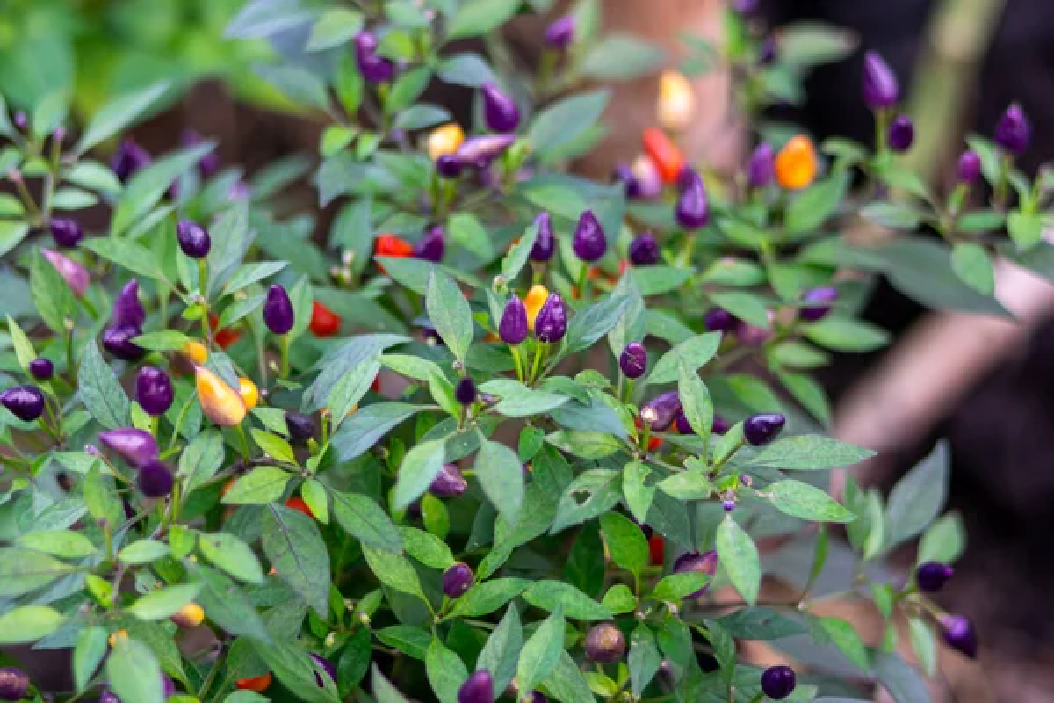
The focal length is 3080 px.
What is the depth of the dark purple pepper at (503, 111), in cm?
126.9
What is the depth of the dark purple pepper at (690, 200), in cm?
126.9
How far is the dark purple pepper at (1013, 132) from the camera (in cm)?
127.9
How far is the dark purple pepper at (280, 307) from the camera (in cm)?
117.6
